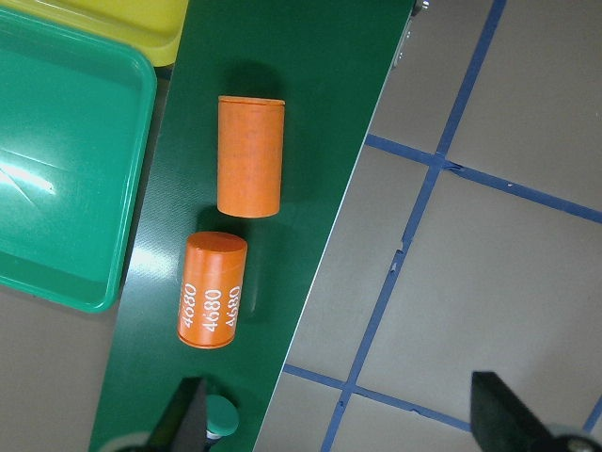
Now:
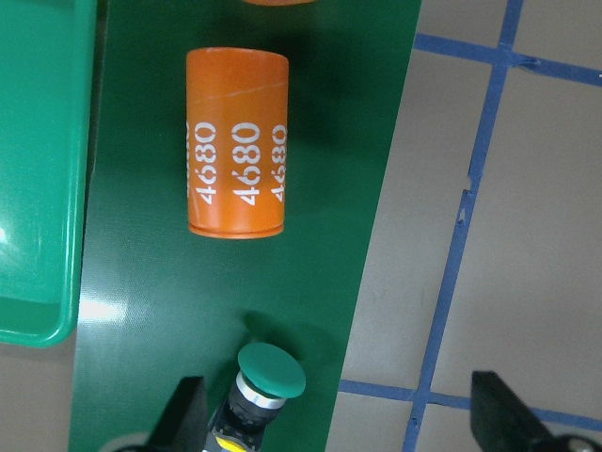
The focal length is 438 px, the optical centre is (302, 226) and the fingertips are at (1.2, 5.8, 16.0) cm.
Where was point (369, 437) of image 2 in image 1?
[308, 409]
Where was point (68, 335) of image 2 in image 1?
[109, 307]
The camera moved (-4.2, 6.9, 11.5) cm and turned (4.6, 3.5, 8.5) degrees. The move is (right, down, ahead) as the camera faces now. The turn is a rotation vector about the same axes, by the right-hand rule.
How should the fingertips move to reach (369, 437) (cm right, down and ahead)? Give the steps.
Match in image 1: (308, 409)
Lens distortion: small
Corrected for the turn = (308, 409) rotated by (-4.6, -3.5, -8.5) degrees = (312, 450)
Disparity in x = 312 - 369 = -57 px
Pixels from centre = 312 - 302 = 10 px
Depth = (focal length × move right - pixels from centre × move ahead) / disparity = (438 × (-4.2) - 10 × 11.5) / (-57) = (-1839.6 - 115) / (-57) = -1954.6 / (-57) = 34.3 cm
Right of the camera = (x - centre x) × depth / focal length = (369 - 302) × 34.3 / 438 = 5.2 cm
Down from the camera = (y - centre y) × depth / focal length = (437 - 226) × 34.3 / 438 = 16.5 cm
Offset = (right, down, depth) - fingertips = (5.2, 16.5, 34.3) - (1.2, 5.8, 16.0) = (4.0, 10.7, 18.3) cm
If I closed now, would that point be between the fingertips? no
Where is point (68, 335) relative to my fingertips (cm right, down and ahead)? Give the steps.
Match in image 1: (109, 307)
Lens distortion: small
Corrected for the turn = (109, 307) rotated by (-4.6, -3.5, -8.5) degrees = (89, 378)
Disparity in y = 378 - 335 = 43 px
Pixels from centre = 378 - 226 = 152 px
Depth = (focal length × move down - pixels from centre × move ahead) / disparity = (438 × 6.9 - 152 × 11.5) / 43 = (3022.2 - 1748) / 43 = 1274.2 / 43 = 29.6 cm
Right of the camera ≈ -16.0 cm
Down from the camera ≈ 7.4 cm
Offset = (right, down, depth) - fingertips = (-16.0, 7.4, 29.6) - (1.2, 5.8, 16.0) = (-17.2, 1.6, 13.6) cm
If I closed now, would that point be between the fingertips? no
